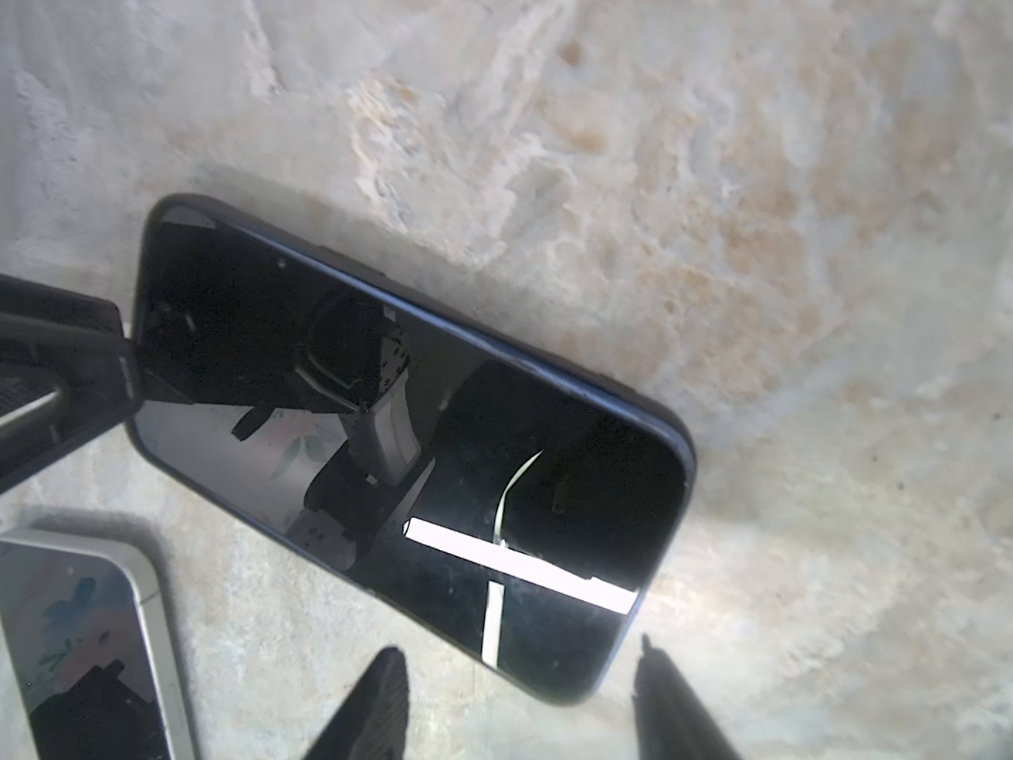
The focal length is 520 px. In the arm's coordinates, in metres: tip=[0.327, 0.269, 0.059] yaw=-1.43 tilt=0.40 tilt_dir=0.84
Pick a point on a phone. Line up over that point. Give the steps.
Phone: pixel (463, 472)
Where the gripper would land: (552, 577)
Error right in the picture ≈ -0.022 m
Error up in the picture ≈ 0.023 m
Picture right, in the arm's axes = (cos(yaw), sin(yaw)) = (cos(-1.43), sin(-1.43)) = (0.140, -0.990)
Picture up, in the arm's axes = (-sin(yaw), cos(yaw)) = (0.990, 0.140)
Move = error right · picture right + error up · picture up = -0.022 · (0.140, -0.990) + 0.023 · (0.990, 0.140) = (0.020, 0.025) m
Goal = tip + move = (0.327, 0.269) + (0.020, 0.025) = (0.347, 0.294) m
Distance to move = √(0.020² + 0.025²) = 0.032 m
Lined up before the move (within 0.02 m)? 0.032 ≥ 0.02, so no
